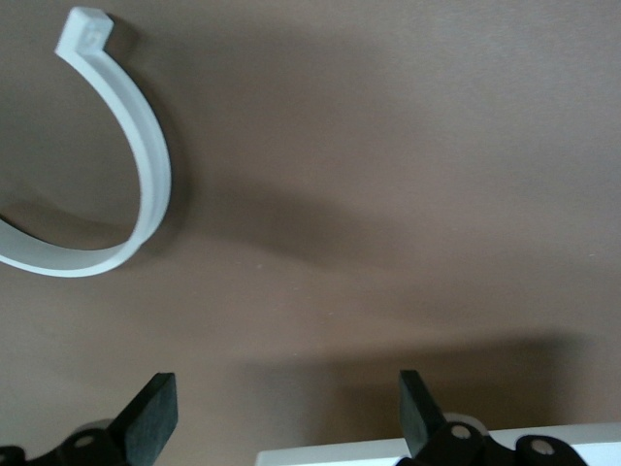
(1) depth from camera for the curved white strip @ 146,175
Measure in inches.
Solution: about 8.5 inches
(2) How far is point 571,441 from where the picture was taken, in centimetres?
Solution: about 22.0 centimetres
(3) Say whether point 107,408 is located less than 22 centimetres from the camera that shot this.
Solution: no
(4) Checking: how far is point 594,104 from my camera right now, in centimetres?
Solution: about 19.9 centimetres
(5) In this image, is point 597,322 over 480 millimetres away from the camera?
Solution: no
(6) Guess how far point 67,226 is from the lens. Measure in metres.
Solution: about 0.264 metres
